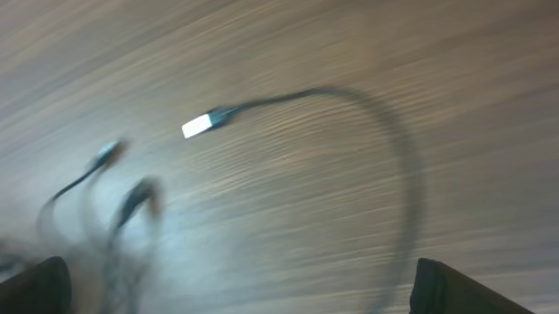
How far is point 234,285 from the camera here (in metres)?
0.271

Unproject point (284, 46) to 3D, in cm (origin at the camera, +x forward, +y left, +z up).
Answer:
(27.9, -0.3, 8.6)

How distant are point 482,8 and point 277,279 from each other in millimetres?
229

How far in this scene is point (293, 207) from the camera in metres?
0.265

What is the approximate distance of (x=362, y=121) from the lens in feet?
0.846

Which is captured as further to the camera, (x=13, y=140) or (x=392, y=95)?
(x=13, y=140)

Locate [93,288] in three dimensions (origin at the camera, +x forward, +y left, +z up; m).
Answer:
(0.304, 0.162, -0.115)

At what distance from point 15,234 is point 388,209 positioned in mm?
346

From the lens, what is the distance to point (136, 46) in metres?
0.318

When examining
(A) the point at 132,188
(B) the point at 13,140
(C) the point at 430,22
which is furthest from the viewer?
(B) the point at 13,140

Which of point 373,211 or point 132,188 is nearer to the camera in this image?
point 373,211

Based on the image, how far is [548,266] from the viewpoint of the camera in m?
0.223

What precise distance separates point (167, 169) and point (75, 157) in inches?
4.03

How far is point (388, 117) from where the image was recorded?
254 millimetres

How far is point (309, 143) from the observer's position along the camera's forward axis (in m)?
0.267

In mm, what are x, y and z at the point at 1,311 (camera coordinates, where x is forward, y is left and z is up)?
(64, 52, -29)

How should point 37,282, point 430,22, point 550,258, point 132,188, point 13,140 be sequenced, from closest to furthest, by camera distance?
point 37,282 < point 550,258 < point 430,22 < point 132,188 < point 13,140

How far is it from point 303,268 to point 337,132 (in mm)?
99

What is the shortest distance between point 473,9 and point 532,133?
3.46 inches

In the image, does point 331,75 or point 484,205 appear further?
point 331,75

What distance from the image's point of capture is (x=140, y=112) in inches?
12.19

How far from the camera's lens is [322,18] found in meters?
0.273

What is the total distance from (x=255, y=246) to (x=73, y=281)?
177 millimetres
